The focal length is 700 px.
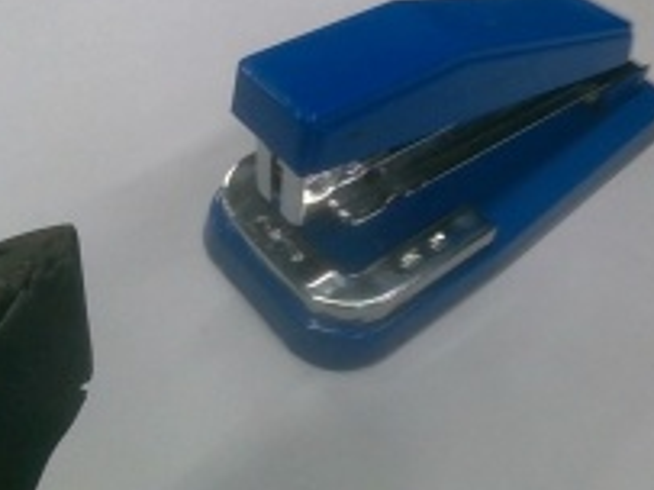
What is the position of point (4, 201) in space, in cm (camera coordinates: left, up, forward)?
(8.2, 1.1, 17.8)

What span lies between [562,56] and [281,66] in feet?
0.242

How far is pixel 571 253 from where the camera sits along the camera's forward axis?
0.175 m

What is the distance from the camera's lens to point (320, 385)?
150 mm

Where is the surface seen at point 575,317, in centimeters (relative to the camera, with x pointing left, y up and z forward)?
(-5.8, -1.7, 16.3)

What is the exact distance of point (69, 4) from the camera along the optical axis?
0.233 meters

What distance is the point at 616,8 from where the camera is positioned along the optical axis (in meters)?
0.246

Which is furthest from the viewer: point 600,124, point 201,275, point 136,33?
point 136,33

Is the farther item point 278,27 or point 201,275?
point 278,27

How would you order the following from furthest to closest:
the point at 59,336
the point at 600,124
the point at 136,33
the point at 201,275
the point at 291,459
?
the point at 136,33 → the point at 600,124 → the point at 201,275 → the point at 291,459 → the point at 59,336

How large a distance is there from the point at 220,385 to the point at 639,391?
0.090m

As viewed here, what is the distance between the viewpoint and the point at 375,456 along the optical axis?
0.141 metres

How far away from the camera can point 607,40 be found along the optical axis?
17.2 cm

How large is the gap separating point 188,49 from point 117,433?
127 millimetres

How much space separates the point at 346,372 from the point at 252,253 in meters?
0.033

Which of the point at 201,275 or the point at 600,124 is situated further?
the point at 600,124

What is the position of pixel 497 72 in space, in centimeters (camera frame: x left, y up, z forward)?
(-3.6, 3.6, 14.6)

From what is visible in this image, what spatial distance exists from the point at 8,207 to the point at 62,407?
0.356 feet

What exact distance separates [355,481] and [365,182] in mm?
60

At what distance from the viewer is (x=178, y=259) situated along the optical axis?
0.168 meters

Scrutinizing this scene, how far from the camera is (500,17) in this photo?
0.509ft

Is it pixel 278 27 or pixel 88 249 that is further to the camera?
pixel 278 27

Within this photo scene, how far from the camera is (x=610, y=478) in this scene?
140 millimetres
